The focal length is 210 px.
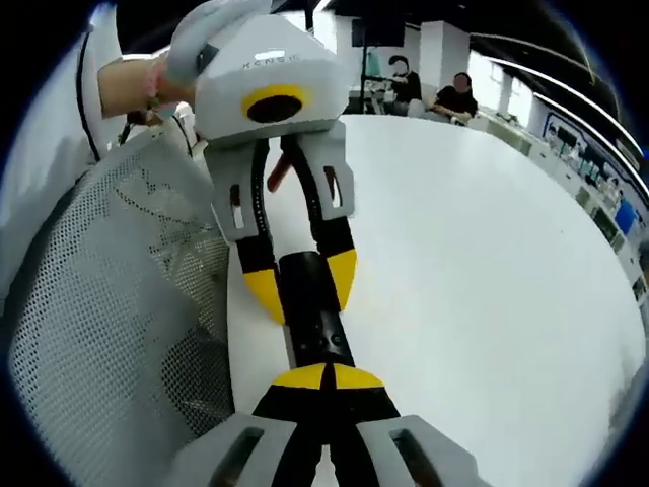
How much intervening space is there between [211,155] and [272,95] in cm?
6.9

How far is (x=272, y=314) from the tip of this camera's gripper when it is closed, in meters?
0.059

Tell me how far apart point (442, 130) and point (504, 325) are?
0.726 m

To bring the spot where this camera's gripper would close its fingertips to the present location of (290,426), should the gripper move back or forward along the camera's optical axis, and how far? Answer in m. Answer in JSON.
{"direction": "back", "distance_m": 0.077}

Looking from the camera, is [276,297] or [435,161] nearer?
[276,297]

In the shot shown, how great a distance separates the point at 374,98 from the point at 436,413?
2194 mm

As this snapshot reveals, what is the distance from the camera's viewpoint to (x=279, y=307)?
15.2 cm

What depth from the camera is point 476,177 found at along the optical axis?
336mm

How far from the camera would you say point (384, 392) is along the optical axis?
0.245ft

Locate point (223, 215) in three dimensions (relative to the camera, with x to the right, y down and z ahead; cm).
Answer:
(-6.7, -2.8, 12.7)

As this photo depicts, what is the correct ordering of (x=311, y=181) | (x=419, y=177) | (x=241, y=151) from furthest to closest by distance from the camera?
(x=419, y=177), (x=311, y=181), (x=241, y=151)

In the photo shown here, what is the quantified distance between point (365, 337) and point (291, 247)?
0.377ft

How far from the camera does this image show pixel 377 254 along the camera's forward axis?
0.207 m

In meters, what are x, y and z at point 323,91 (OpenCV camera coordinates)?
(-0.001, -0.070, 0.070)

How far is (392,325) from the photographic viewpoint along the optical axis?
0.159 metres

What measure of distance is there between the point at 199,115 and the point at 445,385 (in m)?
0.219

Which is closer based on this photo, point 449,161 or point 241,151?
point 241,151

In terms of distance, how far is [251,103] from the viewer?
6.7cm

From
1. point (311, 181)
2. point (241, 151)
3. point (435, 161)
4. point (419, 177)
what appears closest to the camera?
point (241, 151)

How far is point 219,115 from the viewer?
69 millimetres

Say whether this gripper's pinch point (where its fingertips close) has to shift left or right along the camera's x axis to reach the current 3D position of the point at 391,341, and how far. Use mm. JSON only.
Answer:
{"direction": "right", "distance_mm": 39}

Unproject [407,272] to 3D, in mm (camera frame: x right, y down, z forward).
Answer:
(76, 13, 192)

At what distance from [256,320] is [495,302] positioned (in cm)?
22.7

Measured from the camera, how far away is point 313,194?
0.139 meters

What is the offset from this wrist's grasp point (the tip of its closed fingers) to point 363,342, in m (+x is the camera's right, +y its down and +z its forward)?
(0.017, 0.007, 0.024)

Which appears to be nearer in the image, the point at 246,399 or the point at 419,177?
the point at 246,399

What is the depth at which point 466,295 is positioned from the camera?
0.171 metres
